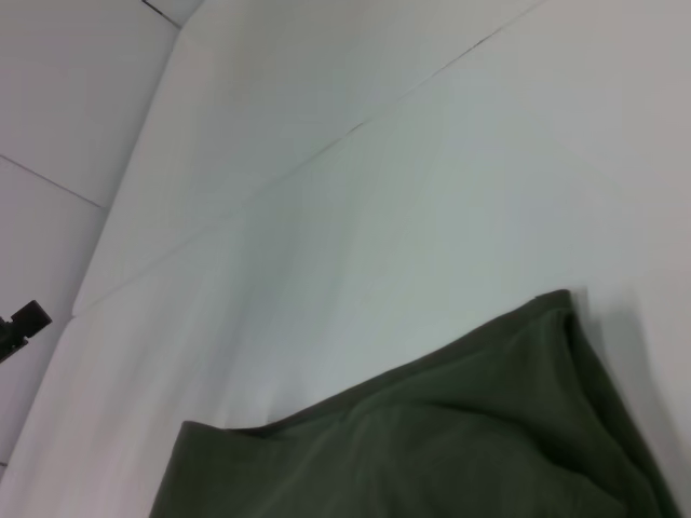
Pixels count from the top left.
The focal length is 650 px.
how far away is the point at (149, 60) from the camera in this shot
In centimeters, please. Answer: 112.6 cm
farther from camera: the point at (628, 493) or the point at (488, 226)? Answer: the point at (488, 226)
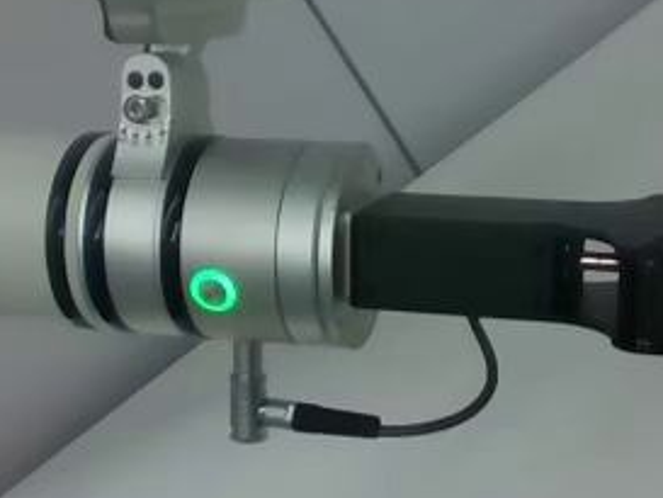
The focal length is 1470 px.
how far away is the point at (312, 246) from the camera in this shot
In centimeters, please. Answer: 39.4 cm
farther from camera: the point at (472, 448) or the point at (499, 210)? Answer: the point at (472, 448)
